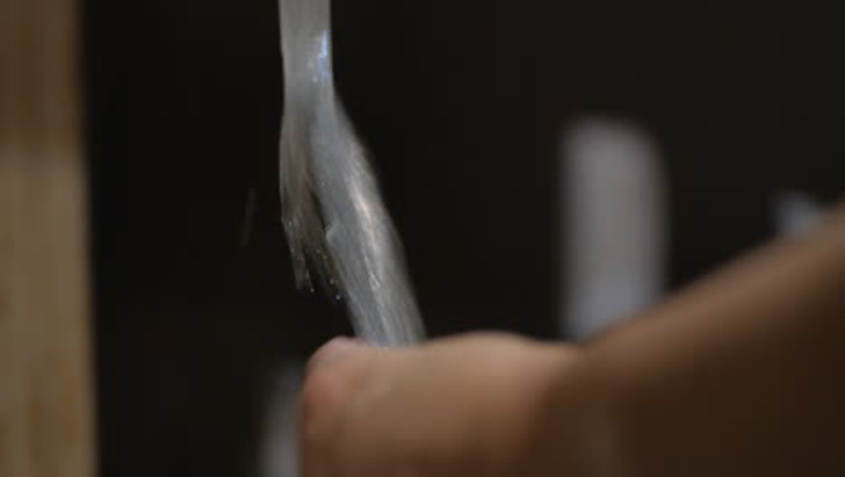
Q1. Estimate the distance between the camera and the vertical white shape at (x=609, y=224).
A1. approximately 112.4 centimeters

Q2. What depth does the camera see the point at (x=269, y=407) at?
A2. approximately 95.1 centimeters

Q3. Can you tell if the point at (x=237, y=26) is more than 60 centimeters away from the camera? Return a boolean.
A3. true

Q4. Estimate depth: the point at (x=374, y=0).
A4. approximately 97.6 centimeters

